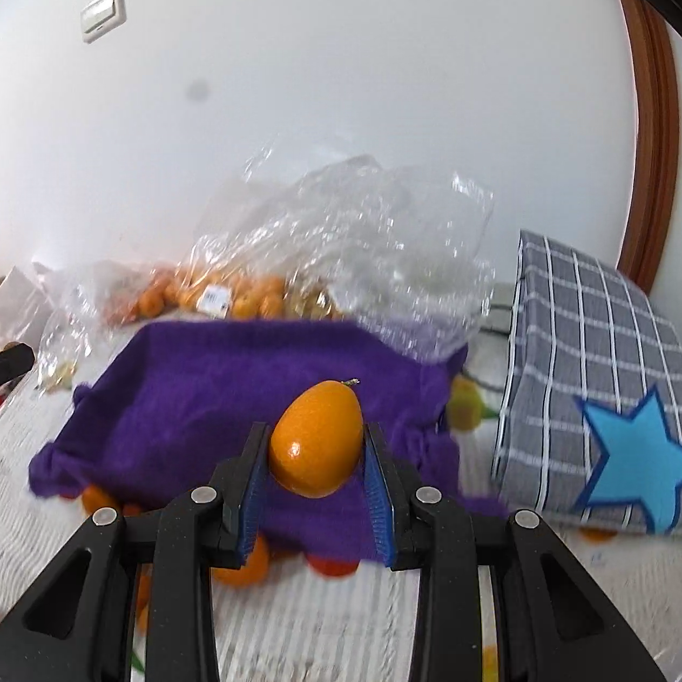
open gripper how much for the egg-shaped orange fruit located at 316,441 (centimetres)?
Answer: About 2.9 centimetres.
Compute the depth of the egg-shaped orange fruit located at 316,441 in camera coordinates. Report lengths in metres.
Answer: About 0.098 metres.
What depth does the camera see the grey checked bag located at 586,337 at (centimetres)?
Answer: About 25.0 centimetres.
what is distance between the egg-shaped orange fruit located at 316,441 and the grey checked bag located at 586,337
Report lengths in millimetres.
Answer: About 312 millimetres.
